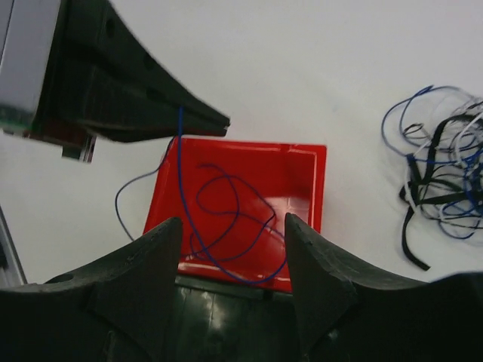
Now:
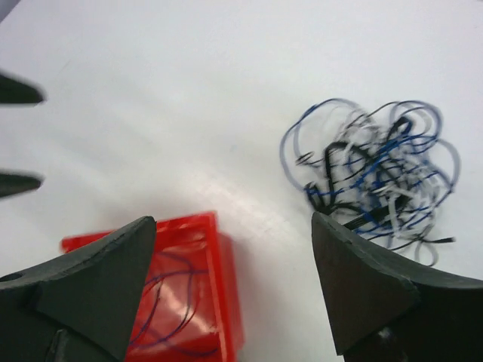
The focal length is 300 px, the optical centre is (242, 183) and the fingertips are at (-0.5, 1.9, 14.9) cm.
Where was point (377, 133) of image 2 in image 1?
out of view
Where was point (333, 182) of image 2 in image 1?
[437, 157]
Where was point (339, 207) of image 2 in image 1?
[435, 182]
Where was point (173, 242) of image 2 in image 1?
[279, 164]
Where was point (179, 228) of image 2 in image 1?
[288, 152]
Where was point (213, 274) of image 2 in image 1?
[313, 199]
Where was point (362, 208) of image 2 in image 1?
[462, 186]
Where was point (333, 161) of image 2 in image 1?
[447, 133]
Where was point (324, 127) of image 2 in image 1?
[433, 110]
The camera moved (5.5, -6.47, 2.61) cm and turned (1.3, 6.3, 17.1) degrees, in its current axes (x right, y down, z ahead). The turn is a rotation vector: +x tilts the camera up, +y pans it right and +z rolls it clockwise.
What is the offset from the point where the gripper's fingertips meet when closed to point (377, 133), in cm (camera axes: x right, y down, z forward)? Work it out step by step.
In image 1: out of view, so can't triangulate
Depth by eye ≈ 30.2 cm
Right of the camera = (x − centre x) × depth ÷ focal length = (377 − 242) × 30.2 ÷ 300 = 13.6 cm
Down from the camera = (y − centre y) × depth ÷ focal length = (133 − 183) × 30.2 ÷ 300 = -5.0 cm
Offset = (right, down, depth) − fingertips = (13.6, -5.0, 30.2) − (-0.5, 1.9, 14.9) = (14.1, -6.9, 15.3) cm
Between the fingers? no
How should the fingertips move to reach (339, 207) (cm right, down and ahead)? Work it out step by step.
In image 1: (435, 182)
Lens distortion: small
Without the rotation = (435, 182) rotated by (-1.3, -6.3, -17.1) degrees = (384, 140)
Parallax in y = 140 − 207 = -67 px
Pixels from centre = 140 − 183 = -43 px
Depth = (focal length × move down − pixels from centre × move ahead) ÷ parallax = (300 × (-6.47) − (-43) × 2.61) ÷ (-67) = (-1941 − (-112.23)) ÷ (-67) = -1828.77 ÷ (-67) = 27.3 cm
Right of the camera = (x − centre x) × depth ÷ focal length = (339 − 242) × 27.3 ÷ 300 = 8.8 cm
Down from the camera = (y − centre y) × depth ÷ focal length = (207 − 183) × 27.3 ÷ 300 = 2.2 cm
Offset = (right, down, depth) − fingertips = (8.8, 2.2, 27.3) − (-0.5, 1.9, 14.9) = (9.3, 0.3, 12.4) cm
Between the fingers? no
